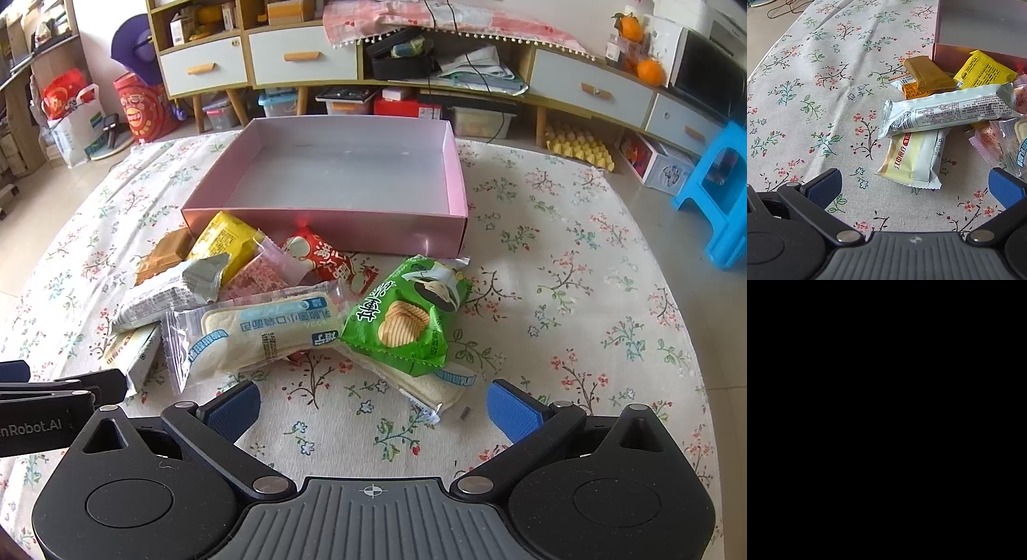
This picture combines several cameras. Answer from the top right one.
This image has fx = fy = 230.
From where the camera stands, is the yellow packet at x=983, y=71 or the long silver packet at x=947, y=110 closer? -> The yellow packet at x=983, y=71 and the long silver packet at x=947, y=110 differ in depth, and the closer of them is the long silver packet.
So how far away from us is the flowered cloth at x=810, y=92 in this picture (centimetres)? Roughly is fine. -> From the viewpoint of this photo, the flowered cloth at x=810, y=92 is 27 centimetres away.
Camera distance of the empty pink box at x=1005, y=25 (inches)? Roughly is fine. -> Measured from the camera, the empty pink box at x=1005, y=25 is 15 inches away.
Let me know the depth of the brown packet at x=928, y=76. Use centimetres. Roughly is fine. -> In this image, the depth of the brown packet at x=928, y=76 is roughly 25 centimetres.
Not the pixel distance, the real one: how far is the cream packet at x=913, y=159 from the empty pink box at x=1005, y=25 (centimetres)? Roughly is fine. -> The 3D distance between the cream packet at x=913, y=159 and the empty pink box at x=1005, y=25 comes to 32 centimetres.
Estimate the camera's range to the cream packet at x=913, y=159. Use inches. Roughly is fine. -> In this image, the depth of the cream packet at x=913, y=159 is roughly 8 inches.
